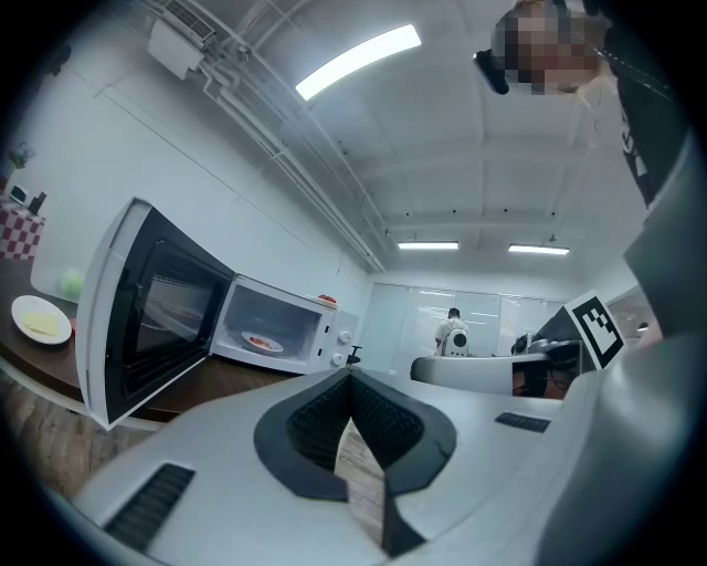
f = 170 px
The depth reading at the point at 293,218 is 2.69 m.
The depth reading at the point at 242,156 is 1.79 m.
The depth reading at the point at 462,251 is 3.80 m.
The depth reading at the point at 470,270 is 3.54 m.
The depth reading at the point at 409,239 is 3.93 m.
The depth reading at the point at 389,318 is 3.96 m.
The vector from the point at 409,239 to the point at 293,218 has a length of 2.72 m.
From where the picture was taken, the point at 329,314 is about 0.54 m away.
